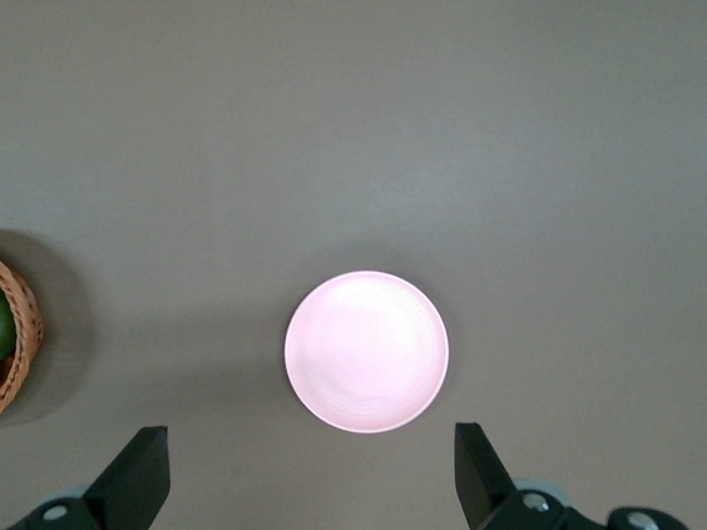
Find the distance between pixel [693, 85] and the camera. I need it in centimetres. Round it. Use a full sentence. The distance between the lens and pixel [693, 85] is 60 cm.
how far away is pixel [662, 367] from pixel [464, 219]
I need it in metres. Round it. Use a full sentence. Measured in 3D, the distance from pixel [464, 219] to pixel [662, 367] is 0.31 m.
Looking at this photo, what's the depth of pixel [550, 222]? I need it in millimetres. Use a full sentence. In this image, the depth of pixel [550, 222] is roughly 604 mm.
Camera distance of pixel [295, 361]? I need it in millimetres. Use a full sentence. The z-distance from the camera to pixel [295, 361] is 591 mm.
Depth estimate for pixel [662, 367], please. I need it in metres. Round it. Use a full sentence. Pixel [662, 367] appears at a camera distance of 0.62 m.
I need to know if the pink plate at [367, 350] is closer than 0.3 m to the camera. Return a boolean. False
